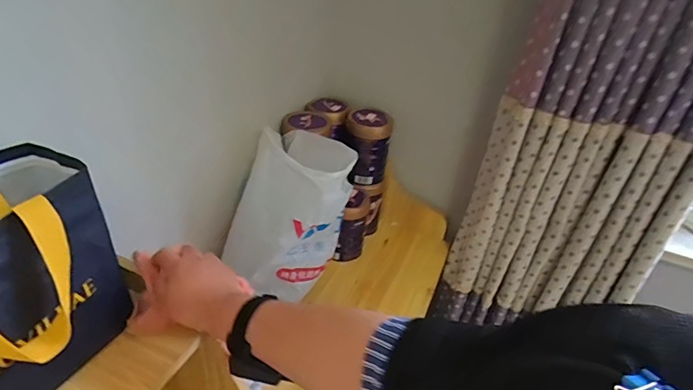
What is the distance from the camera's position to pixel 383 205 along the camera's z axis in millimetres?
1389

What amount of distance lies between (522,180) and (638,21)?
0.41 meters

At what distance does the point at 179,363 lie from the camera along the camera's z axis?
56.4 cm

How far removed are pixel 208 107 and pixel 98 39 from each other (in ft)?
0.74

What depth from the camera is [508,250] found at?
118.6 centimetres

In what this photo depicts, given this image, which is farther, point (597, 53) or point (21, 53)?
point (597, 53)

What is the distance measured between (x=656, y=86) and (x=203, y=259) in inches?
37.08

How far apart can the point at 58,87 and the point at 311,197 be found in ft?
1.71

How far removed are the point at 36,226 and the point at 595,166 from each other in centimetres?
108.7

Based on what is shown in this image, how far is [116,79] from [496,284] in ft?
3.63

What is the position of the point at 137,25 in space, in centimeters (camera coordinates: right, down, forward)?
(-38.7, -31.2, 78.0)

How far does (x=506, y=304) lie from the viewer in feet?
4.18

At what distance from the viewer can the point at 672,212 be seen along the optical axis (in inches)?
36.73

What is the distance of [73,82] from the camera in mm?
807

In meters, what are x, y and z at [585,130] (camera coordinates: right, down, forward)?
(0.552, -0.148, 0.974)

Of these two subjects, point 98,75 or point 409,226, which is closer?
point 98,75

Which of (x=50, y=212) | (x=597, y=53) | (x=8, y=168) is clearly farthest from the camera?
(x=597, y=53)

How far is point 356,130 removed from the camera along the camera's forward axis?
1.19 m

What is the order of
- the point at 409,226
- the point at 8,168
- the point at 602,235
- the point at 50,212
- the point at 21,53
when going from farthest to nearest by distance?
the point at 409,226 → the point at 602,235 → the point at 21,53 → the point at 8,168 → the point at 50,212

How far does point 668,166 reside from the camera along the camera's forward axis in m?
0.92

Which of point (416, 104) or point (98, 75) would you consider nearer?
point (98, 75)

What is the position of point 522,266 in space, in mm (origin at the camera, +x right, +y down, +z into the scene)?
(502, 204, 1203)

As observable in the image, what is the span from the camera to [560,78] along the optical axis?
0.95 m
